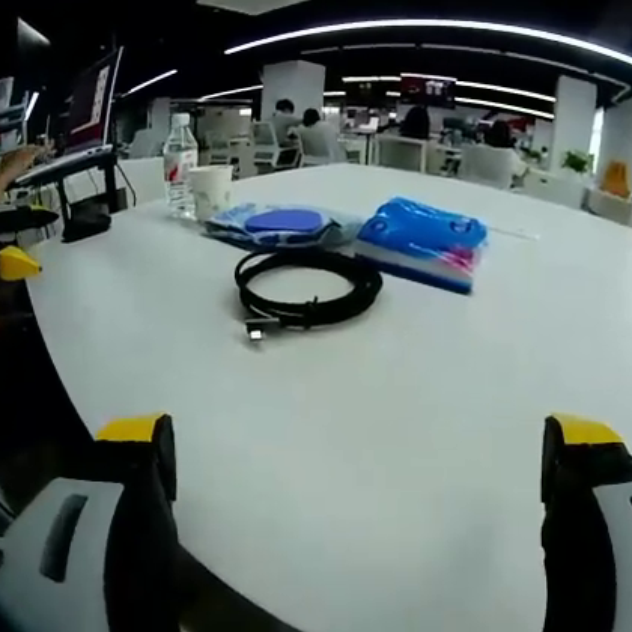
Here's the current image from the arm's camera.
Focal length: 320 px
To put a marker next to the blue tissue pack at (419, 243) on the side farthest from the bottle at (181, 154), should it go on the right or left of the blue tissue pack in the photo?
right
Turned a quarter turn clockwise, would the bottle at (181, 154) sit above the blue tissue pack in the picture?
yes
